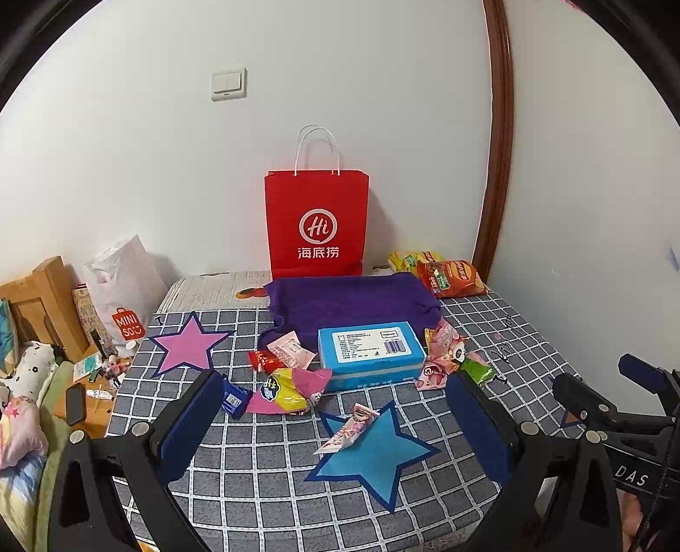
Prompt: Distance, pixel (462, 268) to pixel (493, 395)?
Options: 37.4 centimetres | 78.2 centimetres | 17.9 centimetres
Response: 37.4 centimetres

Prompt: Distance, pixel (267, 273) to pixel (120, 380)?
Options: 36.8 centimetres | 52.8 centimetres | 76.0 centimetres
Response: 52.8 centimetres

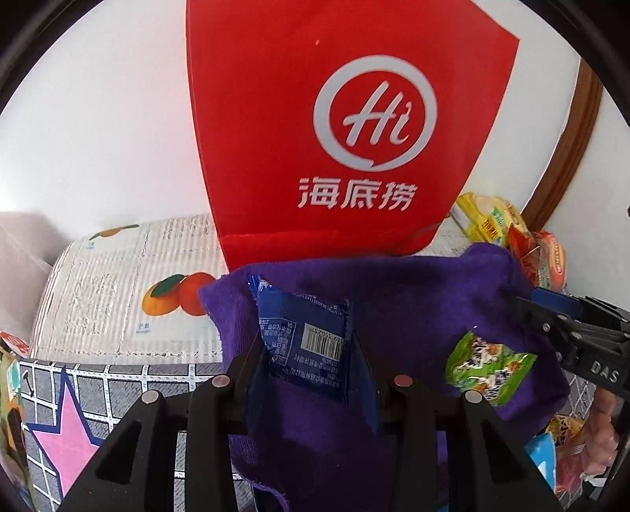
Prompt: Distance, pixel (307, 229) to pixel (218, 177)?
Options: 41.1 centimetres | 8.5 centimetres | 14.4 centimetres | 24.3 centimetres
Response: 8.5 centimetres

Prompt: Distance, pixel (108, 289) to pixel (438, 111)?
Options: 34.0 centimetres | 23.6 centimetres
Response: 34.0 centimetres

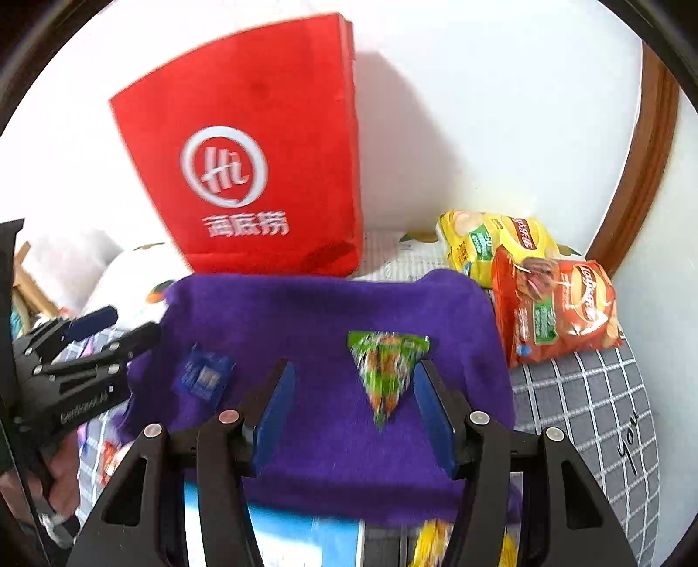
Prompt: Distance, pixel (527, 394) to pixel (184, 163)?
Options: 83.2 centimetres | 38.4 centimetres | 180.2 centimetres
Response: 38.4 centimetres

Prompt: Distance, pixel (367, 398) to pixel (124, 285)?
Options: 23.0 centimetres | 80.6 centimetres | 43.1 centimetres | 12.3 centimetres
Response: 43.1 centimetres

